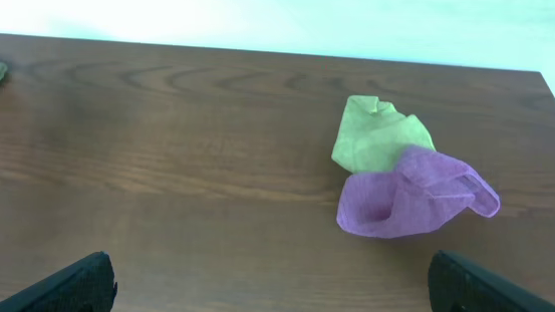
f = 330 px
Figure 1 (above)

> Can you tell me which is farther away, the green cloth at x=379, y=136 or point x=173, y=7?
point x=173, y=7
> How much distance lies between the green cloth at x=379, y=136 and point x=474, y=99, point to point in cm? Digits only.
26.1
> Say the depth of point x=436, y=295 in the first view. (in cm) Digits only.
9.3
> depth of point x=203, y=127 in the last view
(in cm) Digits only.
58.5
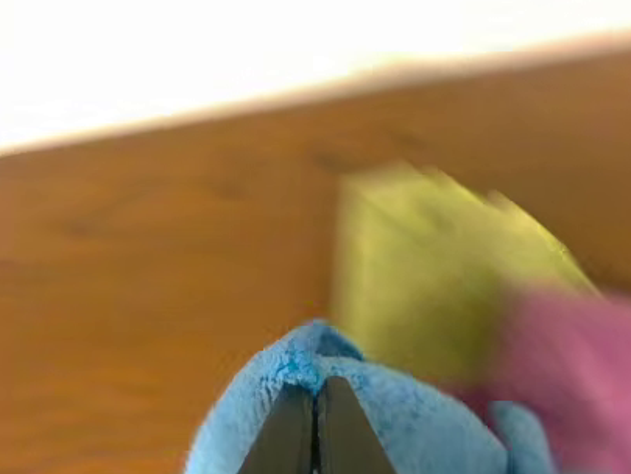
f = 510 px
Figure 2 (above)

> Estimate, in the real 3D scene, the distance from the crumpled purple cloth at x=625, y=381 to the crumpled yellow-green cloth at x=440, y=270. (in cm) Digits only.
13.1
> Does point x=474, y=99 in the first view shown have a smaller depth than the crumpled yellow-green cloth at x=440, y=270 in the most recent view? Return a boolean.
False
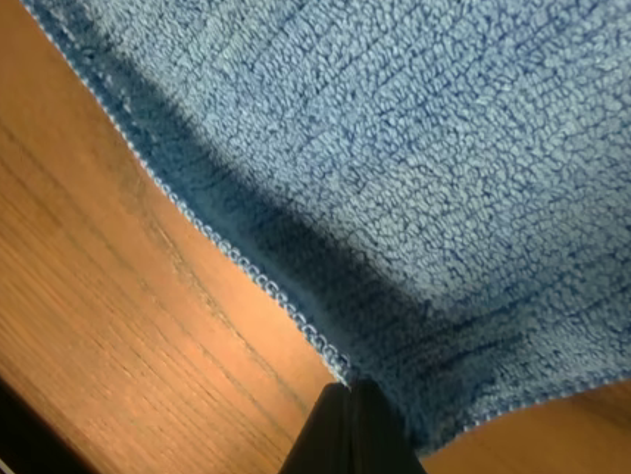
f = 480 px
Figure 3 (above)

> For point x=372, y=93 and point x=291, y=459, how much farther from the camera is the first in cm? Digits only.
3.2
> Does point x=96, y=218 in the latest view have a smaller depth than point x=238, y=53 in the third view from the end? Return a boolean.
True
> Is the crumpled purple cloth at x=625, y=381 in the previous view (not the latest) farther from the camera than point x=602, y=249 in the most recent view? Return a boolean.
True
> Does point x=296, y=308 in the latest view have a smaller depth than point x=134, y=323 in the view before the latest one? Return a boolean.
True
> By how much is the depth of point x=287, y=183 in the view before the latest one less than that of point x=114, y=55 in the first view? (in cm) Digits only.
21.0
